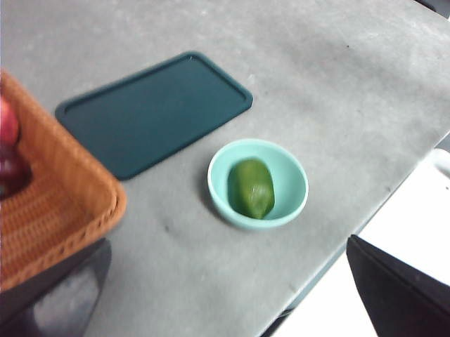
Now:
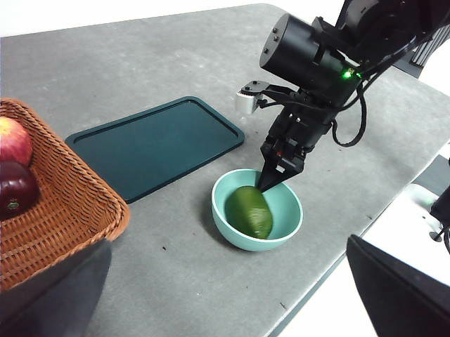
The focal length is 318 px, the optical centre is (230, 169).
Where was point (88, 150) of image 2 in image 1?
[81, 120]
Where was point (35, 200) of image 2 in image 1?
[26, 181]
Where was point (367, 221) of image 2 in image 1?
[385, 193]
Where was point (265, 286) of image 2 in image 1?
[273, 268]
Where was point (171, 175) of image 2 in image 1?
[173, 147]
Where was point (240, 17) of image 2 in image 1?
out of view
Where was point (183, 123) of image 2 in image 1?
[185, 84]
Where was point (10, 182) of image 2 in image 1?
out of view
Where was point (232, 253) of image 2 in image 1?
[238, 233]
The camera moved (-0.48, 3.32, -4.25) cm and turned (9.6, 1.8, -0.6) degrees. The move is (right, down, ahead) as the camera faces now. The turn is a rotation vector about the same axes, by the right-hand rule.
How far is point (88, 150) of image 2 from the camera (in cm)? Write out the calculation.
Match in image 1: (81, 120)
Lens distortion: small
Corrected for the turn = (81, 120) rotated by (-9.6, -1.8, 0.6) degrees = (71, 172)
Disparity in y = 172 − 150 = 22 px
Pixels from centre = 172 − 169 = 3 px
Depth = (focal length × move down − pixels from centre × move ahead) ÷ disparity = (318 × 3.32 − 3 × (-4.25)) ÷ 22 = (1055.76 − (-12.75)) ÷ 22 = 1068.51 ÷ 22 = 48.6 cm
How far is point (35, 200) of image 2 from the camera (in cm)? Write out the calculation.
Match in image 1: (26, 181)
Lens distortion: small
Corrected for the turn = (26, 181) rotated by (-9.6, -1.8, 0.6) degrees = (7, 234)
Disparity in y = 234 − 200 = 34 px
Pixels from centre = 234 − 169 = 65 px
Depth = (focal length × move down − pixels from centre × move ahead) ÷ disparity = (318 × 3.32 − 65 × (-4.25)) ÷ 34 = (1055.76 − (-276.25)) ÷ 34 = 1332.01 ÷ 34 = 39.2 cm
